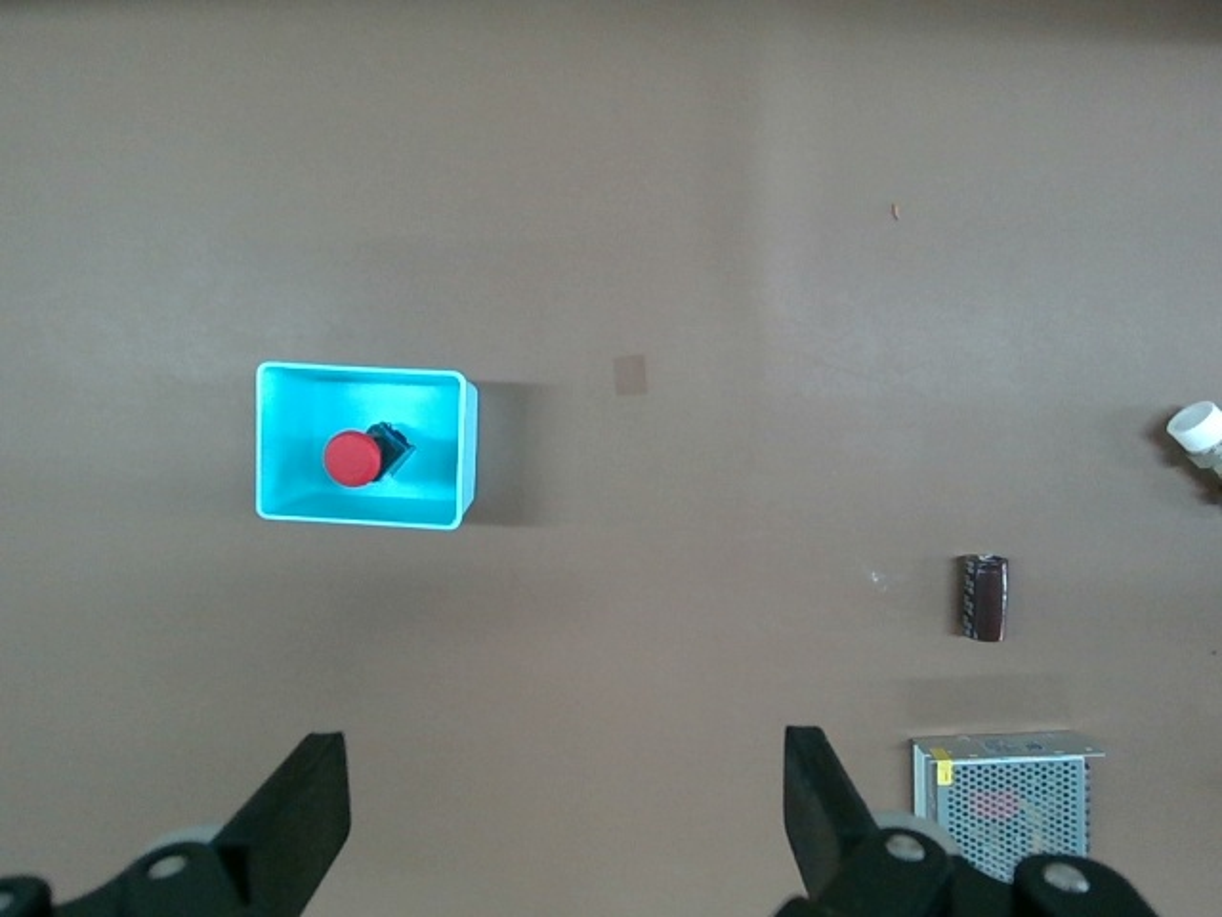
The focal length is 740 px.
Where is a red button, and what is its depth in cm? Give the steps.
Location: (354, 457)
Endpoints: (353, 430), (353, 486)
Span in pixels = 486 - 430 = 56 px
Physical span: about 3.7 cm
Distance from the camera = focal length * physical span / span in pixels = 740 * 3.7 / 56 = 48.9 cm
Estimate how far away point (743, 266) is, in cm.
55.3
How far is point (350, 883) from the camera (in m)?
0.608
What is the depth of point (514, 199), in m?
0.554
